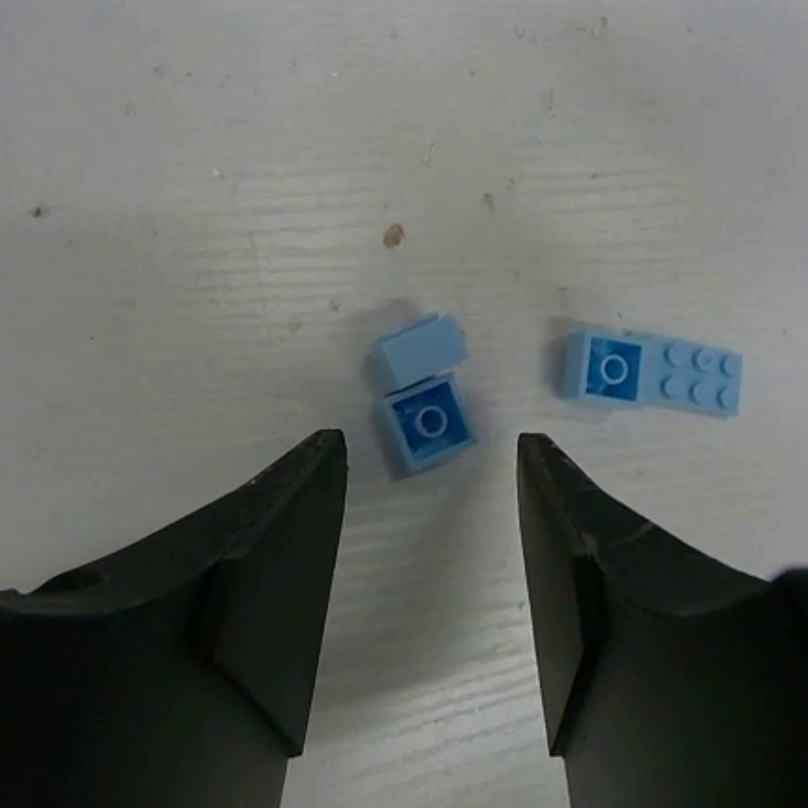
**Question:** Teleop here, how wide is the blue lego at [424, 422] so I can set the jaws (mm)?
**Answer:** roughly 17 mm

